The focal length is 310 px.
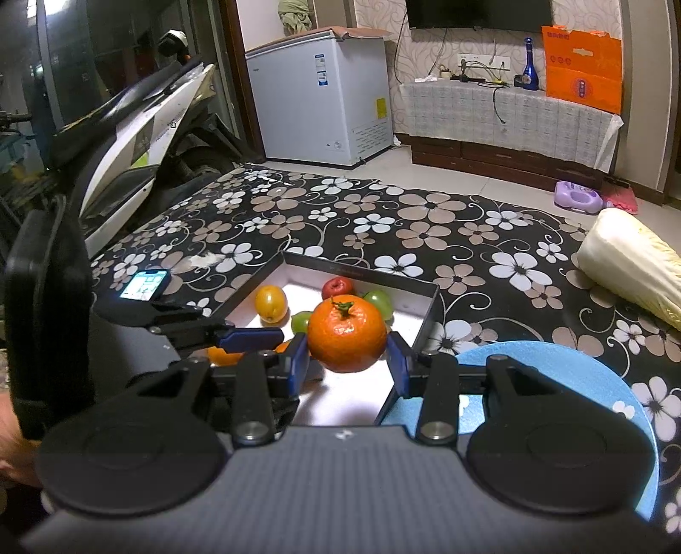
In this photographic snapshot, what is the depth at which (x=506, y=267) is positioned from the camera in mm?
330

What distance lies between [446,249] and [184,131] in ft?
3.83

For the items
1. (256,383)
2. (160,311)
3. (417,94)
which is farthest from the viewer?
(417,94)

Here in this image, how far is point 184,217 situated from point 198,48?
2206 mm

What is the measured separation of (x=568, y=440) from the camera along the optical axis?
0.04m

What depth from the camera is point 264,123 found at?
2.12 metres

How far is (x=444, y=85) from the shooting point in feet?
4.91

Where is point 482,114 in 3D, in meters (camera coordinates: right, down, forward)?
(0.721, -0.774, 1.422)

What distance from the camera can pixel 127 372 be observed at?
0.392 feet

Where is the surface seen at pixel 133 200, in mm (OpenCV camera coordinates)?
(-758, -222, 932)

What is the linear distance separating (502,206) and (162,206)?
3.688 ft

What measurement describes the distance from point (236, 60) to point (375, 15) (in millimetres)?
1039

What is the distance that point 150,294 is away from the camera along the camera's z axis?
1.187ft

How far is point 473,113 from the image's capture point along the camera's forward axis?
1450 millimetres

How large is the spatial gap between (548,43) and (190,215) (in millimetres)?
1626

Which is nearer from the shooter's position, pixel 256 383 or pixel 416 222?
pixel 256 383

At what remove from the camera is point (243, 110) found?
6.863 feet

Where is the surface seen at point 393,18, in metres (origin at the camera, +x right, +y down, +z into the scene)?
(0.330, -1.671, 1.684)

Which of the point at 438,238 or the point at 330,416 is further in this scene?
the point at 438,238

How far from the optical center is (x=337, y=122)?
5.774ft

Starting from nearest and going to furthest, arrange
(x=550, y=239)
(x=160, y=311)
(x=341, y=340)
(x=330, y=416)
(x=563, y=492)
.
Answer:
1. (x=563, y=492)
2. (x=341, y=340)
3. (x=160, y=311)
4. (x=330, y=416)
5. (x=550, y=239)

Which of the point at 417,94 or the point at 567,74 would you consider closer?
the point at 567,74

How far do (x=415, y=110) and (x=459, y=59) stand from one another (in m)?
0.55
